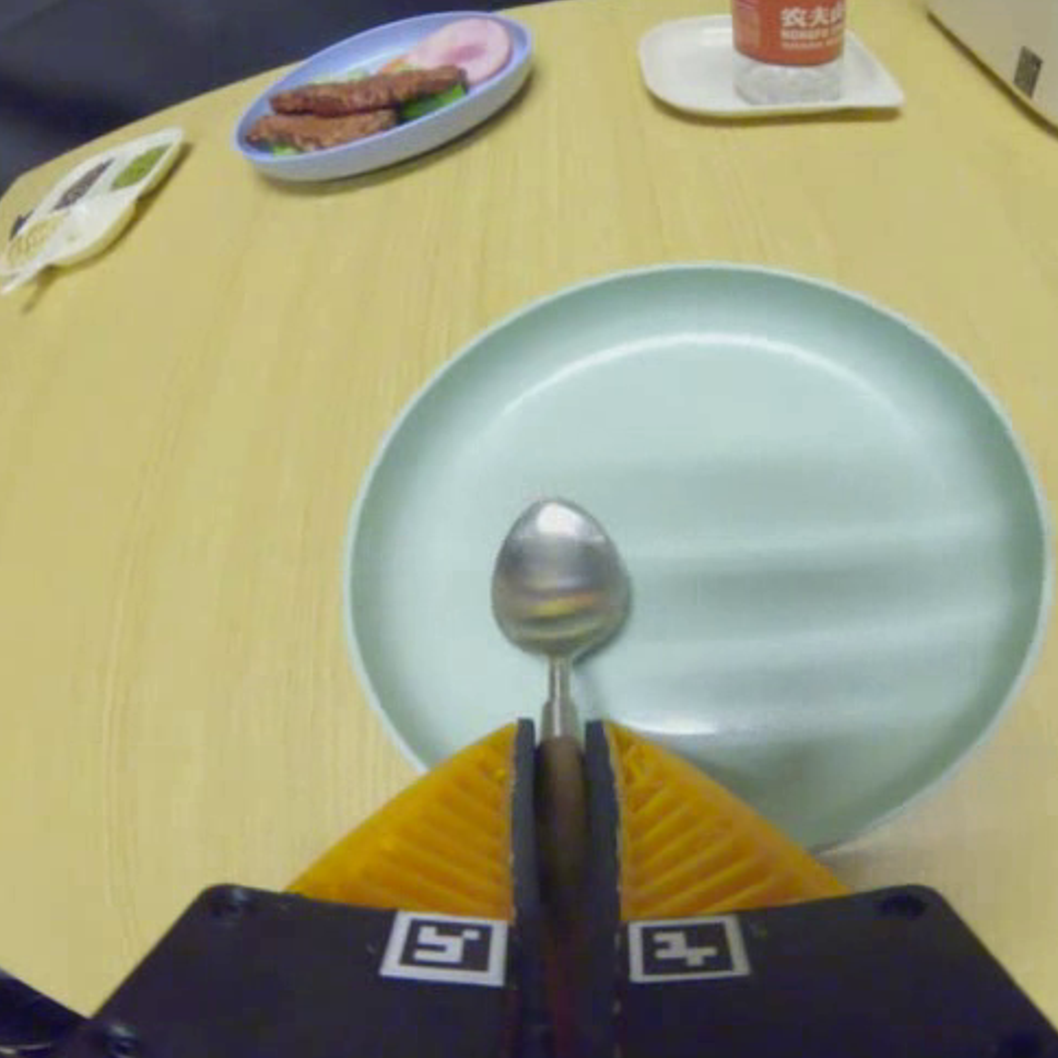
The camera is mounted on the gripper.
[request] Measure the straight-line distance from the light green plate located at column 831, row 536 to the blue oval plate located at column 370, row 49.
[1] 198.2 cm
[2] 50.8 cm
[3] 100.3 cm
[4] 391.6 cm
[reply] [2]
